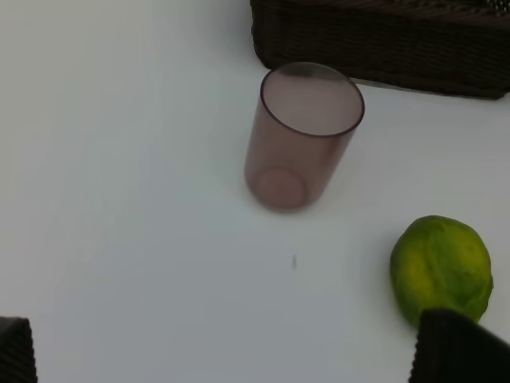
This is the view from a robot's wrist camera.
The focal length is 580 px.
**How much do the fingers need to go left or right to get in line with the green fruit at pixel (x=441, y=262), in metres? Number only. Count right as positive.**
0.141

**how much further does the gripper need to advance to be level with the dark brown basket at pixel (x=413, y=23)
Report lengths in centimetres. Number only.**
37.1

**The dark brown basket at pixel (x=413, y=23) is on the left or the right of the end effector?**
right

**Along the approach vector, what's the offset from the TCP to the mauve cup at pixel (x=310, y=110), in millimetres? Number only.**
292

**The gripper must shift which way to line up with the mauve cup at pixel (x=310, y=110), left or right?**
right

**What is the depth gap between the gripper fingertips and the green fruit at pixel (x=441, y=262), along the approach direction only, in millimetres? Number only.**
212

